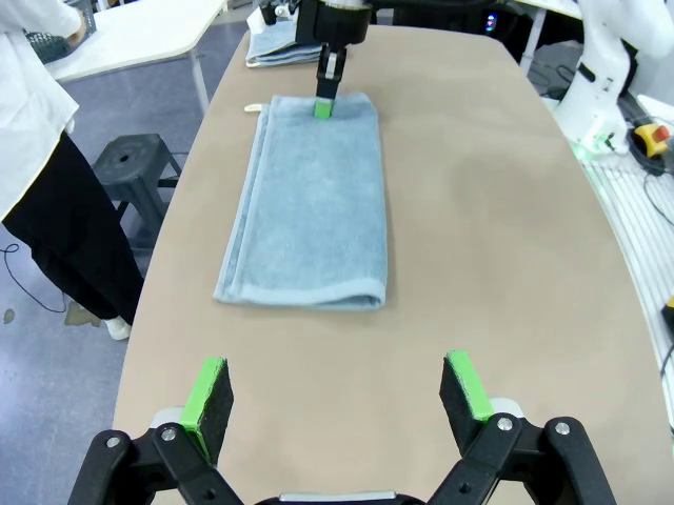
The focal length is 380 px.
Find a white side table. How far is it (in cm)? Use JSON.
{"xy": [126, 37], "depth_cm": 83.5}
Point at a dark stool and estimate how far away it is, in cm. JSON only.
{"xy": [133, 168], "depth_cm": 117.2}
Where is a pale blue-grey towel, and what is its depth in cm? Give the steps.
Location: (310, 200)
Opposite edges: (239, 202), (384, 202)
Size in pixels = 384 − 239 = 145 px
Physical size ≈ 17.5 cm
Distance = focal length × physical size / size in pixels = 380 × 17.5 / 145 = 45.9 cm
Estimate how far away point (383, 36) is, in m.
0.729
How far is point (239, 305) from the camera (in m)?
0.377
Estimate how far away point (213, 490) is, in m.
0.071
